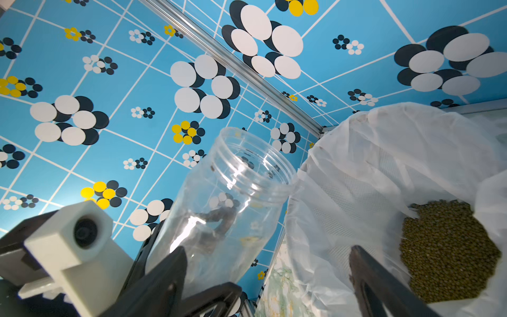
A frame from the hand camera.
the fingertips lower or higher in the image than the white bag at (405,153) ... lower
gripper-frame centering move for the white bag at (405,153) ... right: 19.9 centimeters, down: 2.2 centimeters
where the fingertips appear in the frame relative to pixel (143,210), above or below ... below
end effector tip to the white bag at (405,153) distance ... 25.9 centimeters
